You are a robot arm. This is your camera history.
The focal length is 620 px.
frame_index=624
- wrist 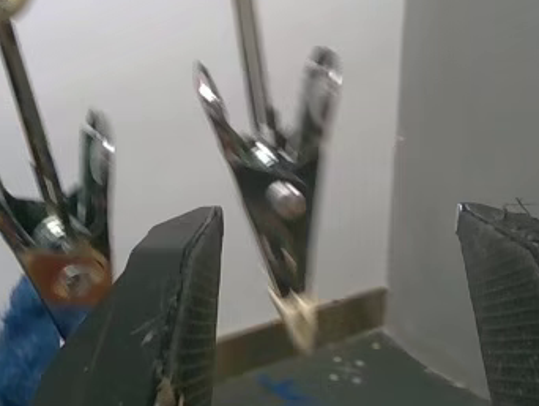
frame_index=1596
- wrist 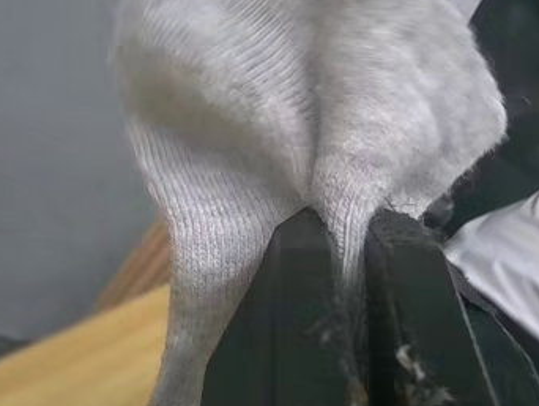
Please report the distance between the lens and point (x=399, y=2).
10.0 centimeters
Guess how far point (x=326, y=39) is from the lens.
10.1 centimeters
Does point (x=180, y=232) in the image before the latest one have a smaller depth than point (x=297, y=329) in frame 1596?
no
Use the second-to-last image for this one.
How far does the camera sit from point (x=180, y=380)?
6.9 centimeters
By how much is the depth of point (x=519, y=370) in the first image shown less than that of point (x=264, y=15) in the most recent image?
2.9 centimeters
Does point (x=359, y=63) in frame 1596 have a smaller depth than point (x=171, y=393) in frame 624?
no
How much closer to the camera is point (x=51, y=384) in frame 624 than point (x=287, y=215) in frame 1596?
3.1 centimeters
